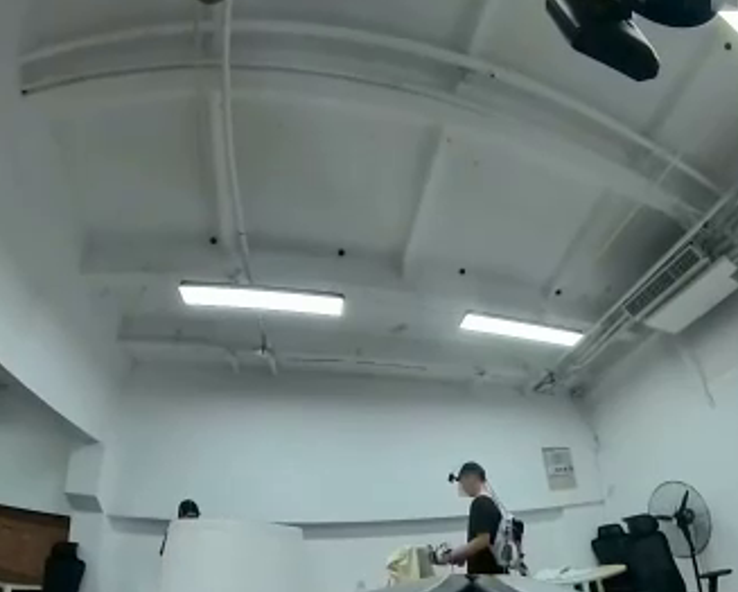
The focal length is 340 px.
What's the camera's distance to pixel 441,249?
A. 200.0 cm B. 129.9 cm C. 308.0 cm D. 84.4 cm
C
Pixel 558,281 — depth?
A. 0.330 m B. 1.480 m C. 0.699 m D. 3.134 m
D
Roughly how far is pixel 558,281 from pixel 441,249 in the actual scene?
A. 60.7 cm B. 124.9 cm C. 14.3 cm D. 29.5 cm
B
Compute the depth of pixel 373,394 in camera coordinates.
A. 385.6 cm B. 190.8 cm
A
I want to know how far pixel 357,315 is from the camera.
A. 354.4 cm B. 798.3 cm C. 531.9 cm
A
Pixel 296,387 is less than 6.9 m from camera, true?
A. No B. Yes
B
